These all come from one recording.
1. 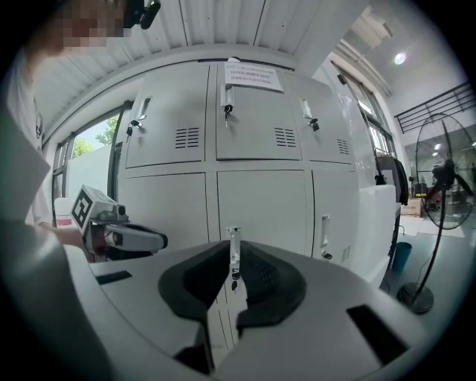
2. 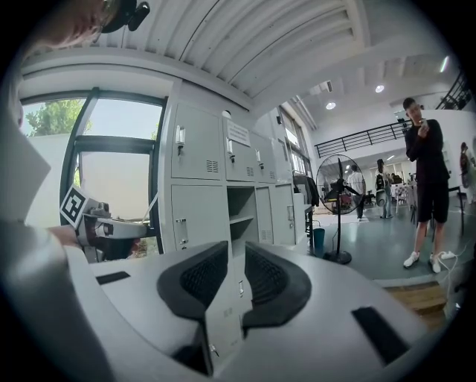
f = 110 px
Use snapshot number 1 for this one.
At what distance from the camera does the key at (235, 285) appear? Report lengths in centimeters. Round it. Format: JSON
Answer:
{"answer_cm": 27}
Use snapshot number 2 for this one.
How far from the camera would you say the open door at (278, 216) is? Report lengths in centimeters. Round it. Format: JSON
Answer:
{"answer_cm": 71}
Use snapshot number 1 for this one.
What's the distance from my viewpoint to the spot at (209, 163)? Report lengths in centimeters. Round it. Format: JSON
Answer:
{"answer_cm": 29}
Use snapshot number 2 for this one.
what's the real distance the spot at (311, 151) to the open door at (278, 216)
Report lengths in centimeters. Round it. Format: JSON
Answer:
{"answer_cm": 586}
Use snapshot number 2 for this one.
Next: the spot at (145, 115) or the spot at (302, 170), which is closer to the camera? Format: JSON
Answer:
{"answer": "spot at (145, 115)"}
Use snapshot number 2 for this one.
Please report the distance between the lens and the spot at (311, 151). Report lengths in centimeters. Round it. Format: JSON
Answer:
{"answer_cm": 497}
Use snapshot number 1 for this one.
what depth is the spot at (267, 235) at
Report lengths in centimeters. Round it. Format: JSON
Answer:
{"answer_cm": 29}
